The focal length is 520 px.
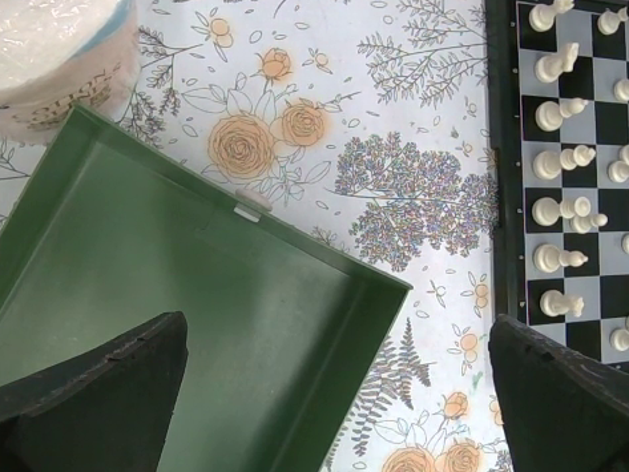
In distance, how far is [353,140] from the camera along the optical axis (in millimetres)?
333

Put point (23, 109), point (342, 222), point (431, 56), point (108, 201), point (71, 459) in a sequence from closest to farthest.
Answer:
point (71, 459), point (23, 109), point (108, 201), point (342, 222), point (431, 56)

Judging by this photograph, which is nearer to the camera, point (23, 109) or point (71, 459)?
point (71, 459)

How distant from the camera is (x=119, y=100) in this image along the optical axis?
286 mm

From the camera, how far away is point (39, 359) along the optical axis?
27.9 cm

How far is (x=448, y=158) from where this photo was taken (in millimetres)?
351

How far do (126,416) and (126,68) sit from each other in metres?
0.202

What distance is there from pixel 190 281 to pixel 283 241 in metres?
0.059

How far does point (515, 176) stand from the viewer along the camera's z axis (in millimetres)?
346

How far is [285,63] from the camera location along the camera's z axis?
32.4 cm

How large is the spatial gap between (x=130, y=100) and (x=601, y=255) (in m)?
0.329

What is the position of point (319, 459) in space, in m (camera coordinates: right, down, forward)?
(0.003, 0.119, 0.271)

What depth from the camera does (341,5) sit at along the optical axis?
33.5 cm

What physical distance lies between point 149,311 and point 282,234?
8.7 centimetres

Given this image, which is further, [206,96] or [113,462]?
[206,96]

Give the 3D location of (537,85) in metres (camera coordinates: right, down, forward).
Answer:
(0.154, -0.104, 0.353)

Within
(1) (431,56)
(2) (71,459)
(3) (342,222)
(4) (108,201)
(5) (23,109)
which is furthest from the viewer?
(1) (431,56)

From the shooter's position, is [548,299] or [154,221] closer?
[154,221]

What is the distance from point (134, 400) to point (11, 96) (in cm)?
13.8

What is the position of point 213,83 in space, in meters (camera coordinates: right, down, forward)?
(-0.059, -0.090, 0.312)

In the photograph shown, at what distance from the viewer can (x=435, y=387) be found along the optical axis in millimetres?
341

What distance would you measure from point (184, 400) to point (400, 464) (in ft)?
0.483

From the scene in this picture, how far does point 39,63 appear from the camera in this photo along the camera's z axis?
0.625 ft
